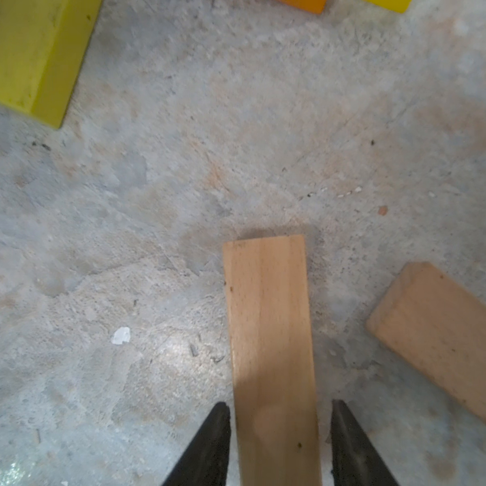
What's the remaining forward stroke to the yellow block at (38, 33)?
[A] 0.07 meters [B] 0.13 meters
A

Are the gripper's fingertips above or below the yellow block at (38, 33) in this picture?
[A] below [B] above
A

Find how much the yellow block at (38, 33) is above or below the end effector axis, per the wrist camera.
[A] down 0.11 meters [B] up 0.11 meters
B

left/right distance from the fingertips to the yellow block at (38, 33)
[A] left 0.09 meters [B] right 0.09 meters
A

